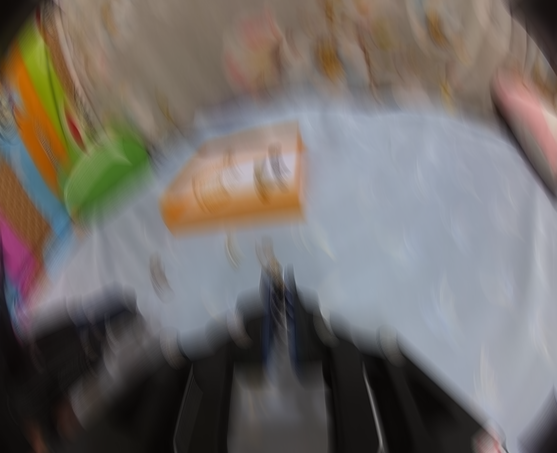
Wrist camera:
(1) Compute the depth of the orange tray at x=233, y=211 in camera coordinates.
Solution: The camera is 268 mm from the orange tray at x=233, y=211.
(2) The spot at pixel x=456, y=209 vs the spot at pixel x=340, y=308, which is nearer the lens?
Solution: The spot at pixel x=340, y=308, by the look of it.
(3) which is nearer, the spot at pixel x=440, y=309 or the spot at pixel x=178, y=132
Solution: The spot at pixel x=440, y=309 is closer to the camera.
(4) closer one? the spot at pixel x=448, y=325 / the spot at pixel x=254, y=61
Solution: Closer: the spot at pixel x=448, y=325
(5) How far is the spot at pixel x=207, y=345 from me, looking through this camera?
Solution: Approximately 67 mm.
